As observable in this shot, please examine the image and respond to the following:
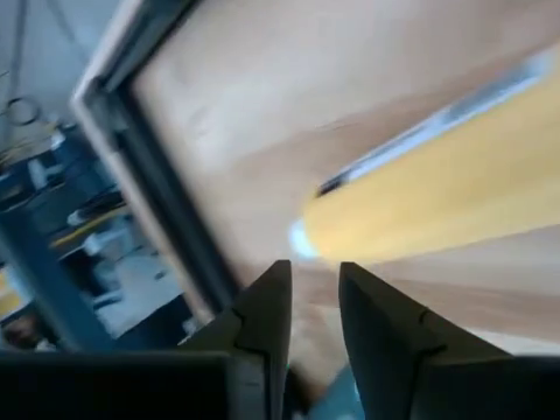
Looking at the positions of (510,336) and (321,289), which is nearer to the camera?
(510,336)

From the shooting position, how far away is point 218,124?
0.275 meters

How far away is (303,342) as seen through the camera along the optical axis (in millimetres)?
357

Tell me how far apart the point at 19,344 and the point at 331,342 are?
879 mm

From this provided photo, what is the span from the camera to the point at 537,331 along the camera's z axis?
0.180 m

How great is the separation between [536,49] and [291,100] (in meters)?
0.119

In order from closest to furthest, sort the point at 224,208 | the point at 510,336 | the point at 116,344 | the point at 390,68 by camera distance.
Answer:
the point at 390,68
the point at 510,336
the point at 224,208
the point at 116,344

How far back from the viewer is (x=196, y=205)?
0.367m

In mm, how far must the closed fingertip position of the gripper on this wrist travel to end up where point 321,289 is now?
188

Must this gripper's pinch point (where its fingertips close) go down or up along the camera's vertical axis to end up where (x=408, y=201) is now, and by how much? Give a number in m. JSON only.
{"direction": "up", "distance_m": 0.022}

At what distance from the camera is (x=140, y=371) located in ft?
0.116

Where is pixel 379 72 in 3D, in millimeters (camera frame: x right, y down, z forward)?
(45, -61, 169)

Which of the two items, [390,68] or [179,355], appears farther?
[390,68]

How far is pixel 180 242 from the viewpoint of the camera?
407 mm

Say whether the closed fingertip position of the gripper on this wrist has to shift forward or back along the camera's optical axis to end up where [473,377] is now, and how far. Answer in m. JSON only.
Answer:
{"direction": "back", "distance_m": 0.064}

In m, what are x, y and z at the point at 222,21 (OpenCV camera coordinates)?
(-0.034, -0.110, 0.221)

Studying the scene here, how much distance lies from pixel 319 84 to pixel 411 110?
52mm

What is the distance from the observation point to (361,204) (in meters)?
0.156

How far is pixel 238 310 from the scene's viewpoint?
0.073 meters

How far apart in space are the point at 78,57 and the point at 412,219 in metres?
2.878

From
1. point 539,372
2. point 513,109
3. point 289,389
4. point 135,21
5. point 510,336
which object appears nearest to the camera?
point 539,372

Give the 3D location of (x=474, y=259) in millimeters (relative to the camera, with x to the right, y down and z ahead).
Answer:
(95, 24, 184)

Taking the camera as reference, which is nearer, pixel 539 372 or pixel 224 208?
pixel 539 372

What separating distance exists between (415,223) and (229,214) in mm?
210

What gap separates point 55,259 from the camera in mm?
684

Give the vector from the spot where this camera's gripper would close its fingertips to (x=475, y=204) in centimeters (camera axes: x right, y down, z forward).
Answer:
(5.3, -2.1, 1.4)
